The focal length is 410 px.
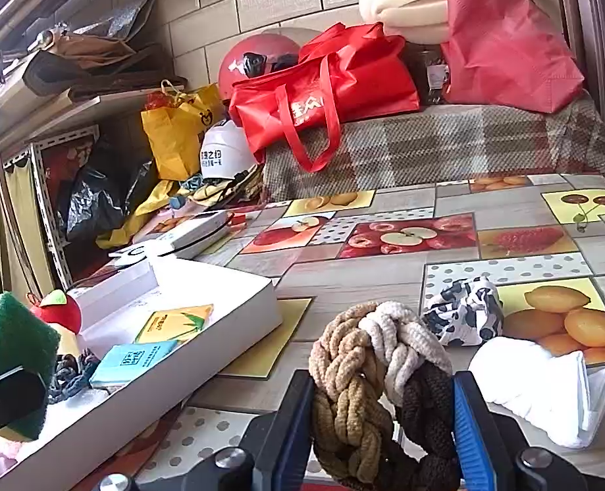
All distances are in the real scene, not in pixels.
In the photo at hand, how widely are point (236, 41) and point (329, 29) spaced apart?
1.517 feet

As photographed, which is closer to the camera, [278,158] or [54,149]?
[278,158]

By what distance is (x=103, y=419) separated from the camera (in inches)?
8.93

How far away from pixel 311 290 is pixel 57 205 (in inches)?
43.49

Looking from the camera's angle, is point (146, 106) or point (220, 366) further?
point (146, 106)

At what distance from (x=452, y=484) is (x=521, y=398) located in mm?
113

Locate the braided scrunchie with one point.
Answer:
(382,403)

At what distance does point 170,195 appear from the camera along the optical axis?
1.109 m

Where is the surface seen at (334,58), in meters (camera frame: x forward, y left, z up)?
(0.768, -0.050, 0.382)

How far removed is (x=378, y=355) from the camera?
10.9 cm

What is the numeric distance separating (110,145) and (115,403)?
124.0cm

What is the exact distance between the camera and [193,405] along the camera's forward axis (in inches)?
10.83

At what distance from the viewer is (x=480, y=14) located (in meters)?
0.625

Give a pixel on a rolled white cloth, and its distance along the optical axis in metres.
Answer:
(546, 390), 0.162 metres

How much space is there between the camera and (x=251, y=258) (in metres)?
0.540

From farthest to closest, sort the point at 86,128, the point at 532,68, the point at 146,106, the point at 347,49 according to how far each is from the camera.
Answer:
1. the point at 86,128
2. the point at 146,106
3. the point at 347,49
4. the point at 532,68

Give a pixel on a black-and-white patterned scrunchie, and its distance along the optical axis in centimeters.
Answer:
(464,318), 25.3 centimeters

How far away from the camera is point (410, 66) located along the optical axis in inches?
33.39

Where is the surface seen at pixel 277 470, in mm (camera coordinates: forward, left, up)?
(75, 7, -46)

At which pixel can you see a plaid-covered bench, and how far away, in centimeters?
(441,147), 74.0 centimeters

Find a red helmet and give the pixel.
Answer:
(250, 61)

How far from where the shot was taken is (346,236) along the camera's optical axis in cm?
52.5
